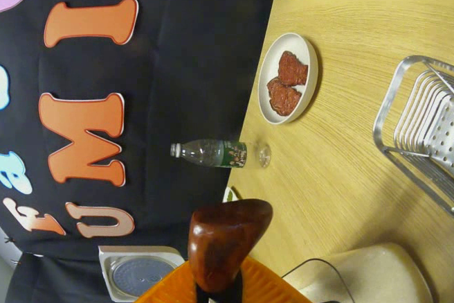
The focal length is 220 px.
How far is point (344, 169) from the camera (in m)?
0.276
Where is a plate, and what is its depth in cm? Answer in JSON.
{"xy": [289, 41], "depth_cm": 36.8}
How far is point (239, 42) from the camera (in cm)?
53.5
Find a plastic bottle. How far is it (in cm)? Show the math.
Location: (206, 152)
Edges: (171, 151), (246, 154)
Apparent size = √((246 - 171)² + (154 - 151)²) = 75 px
Physical size ≈ 15.2 cm
Depth = focal length × physical size / apparent size = 220 × 15.2 / 75 = 44.6 cm
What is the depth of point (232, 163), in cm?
45.0
